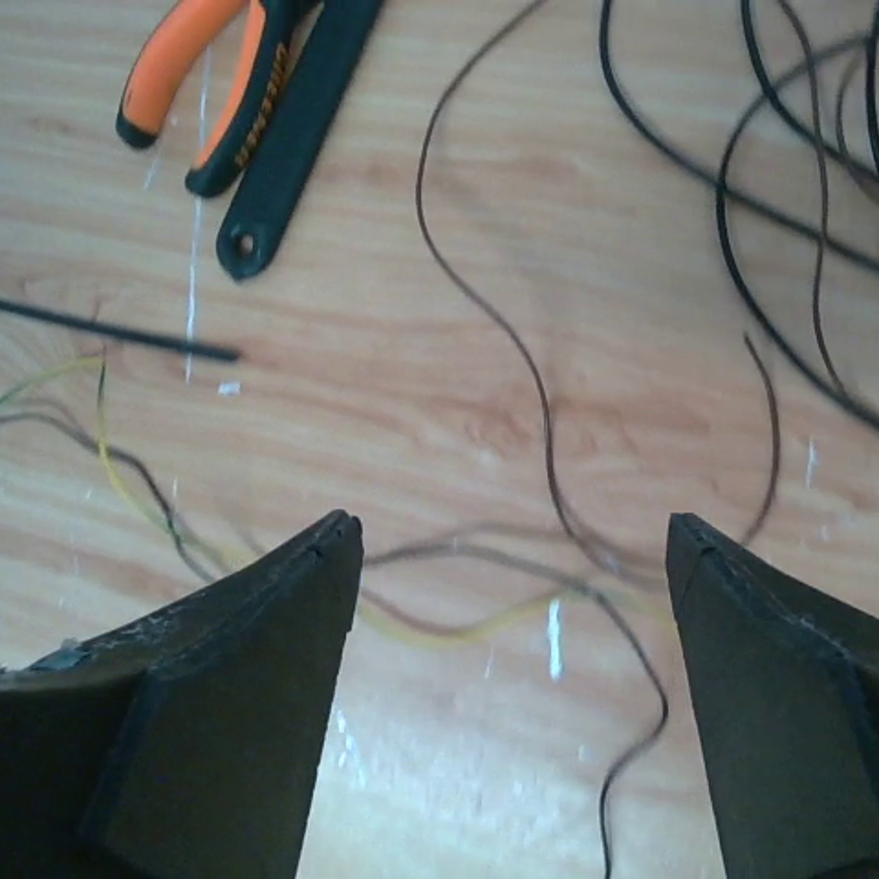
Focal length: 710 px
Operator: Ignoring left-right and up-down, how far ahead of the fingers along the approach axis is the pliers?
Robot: Roughly 20.1 cm.
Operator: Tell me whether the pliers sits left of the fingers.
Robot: Yes
